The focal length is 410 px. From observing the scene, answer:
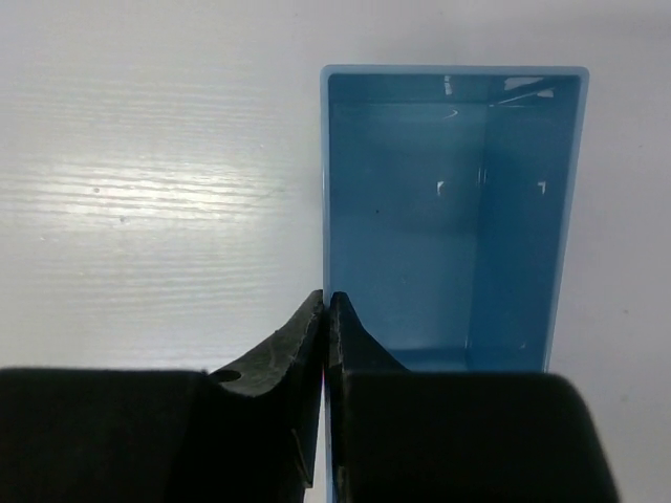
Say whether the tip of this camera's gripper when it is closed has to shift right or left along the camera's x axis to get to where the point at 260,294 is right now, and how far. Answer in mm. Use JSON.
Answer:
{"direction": "left", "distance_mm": 38}

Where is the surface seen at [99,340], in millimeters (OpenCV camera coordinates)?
(-132, 49, 218)

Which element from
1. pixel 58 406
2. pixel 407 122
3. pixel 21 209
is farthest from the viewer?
pixel 21 209

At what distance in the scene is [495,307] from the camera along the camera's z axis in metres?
0.172

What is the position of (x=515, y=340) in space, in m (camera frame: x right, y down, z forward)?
(0.065, 0.035, 0.157)

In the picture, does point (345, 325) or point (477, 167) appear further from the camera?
point (477, 167)

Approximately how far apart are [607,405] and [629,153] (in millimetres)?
146

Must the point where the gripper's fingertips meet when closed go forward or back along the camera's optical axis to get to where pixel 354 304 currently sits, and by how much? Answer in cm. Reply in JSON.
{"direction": "forward", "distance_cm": 4.5}

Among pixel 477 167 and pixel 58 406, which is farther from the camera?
pixel 477 167

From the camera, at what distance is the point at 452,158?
18.3 cm

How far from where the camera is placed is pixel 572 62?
0.195 metres

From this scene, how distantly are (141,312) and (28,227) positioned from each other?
0.068 m

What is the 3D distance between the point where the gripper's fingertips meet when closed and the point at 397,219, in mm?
59

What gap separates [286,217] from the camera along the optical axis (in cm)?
20.8

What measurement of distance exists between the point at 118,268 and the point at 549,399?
221 millimetres

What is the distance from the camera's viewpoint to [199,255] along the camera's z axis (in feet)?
0.690

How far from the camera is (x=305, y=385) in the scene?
0.307 feet

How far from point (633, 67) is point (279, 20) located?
0.561 ft

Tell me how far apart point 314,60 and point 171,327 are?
154 mm

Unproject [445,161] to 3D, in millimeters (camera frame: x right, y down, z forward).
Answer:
(45, -39, 184)

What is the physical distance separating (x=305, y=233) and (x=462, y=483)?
0.608 ft

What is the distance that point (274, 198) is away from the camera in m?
0.205

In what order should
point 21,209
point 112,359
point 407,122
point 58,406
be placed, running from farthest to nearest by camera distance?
point 112,359 > point 21,209 > point 407,122 > point 58,406

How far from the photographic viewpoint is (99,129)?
0.194 metres

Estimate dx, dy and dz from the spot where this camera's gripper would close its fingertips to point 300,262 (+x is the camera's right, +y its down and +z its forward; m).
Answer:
(-0.017, -0.012, 0.064)

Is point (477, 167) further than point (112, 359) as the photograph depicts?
No

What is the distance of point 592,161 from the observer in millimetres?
207
